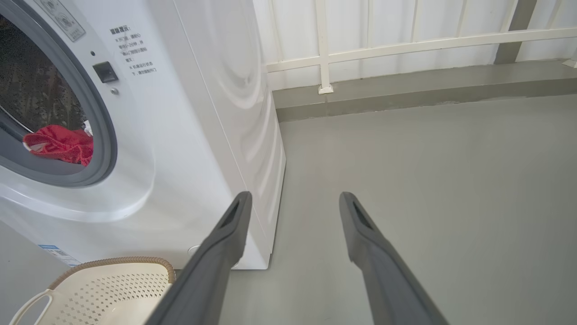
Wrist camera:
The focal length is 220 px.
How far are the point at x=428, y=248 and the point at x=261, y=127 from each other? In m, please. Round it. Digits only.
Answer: 0.48
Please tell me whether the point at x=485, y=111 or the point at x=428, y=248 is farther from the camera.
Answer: point at x=485, y=111
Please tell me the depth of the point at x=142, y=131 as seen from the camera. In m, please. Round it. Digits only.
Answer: 0.30
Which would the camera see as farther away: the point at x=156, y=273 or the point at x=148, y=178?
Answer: point at x=156, y=273
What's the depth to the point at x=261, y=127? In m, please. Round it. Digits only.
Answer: 0.54
